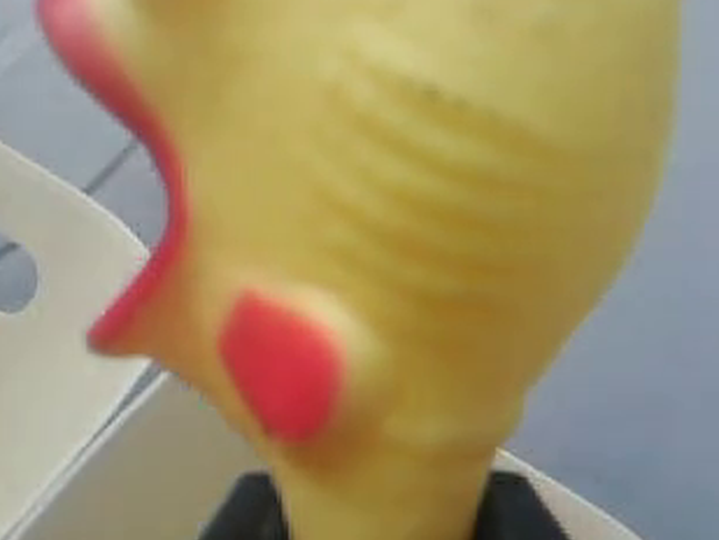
Operator: Depth of pixel x=433, y=87 from the viewer?
(A) 3.3 inches (B) 10.9 inches (C) 6.0 inches
Robot: A
Operator: Depth of pixel x=501, y=194 from the viewer?
(A) 1.7 inches (B) 3.4 inches (C) 1.2 inches (D) 2.4 inches
Robot: B
Operator: Depth of pixel x=713, y=254 from the viewer?
(A) 17.7 inches (B) 27.6 inches
Robot: A
Operator: Depth of pixel x=24, y=36 from the viewer?
(A) 10.5 inches (B) 5.6 inches (C) 19.6 inches
Robot: C
Operator: Depth of pixel x=226, y=334 from the viewer?
(A) 0.8 inches (B) 1.7 inches (C) 3.8 inches (D) 0.4 inches
Robot: C
Operator: Depth of pixel x=478, y=441 from the viewer?
(A) 2.5 inches (B) 3.9 inches (C) 5.9 inches
Robot: B
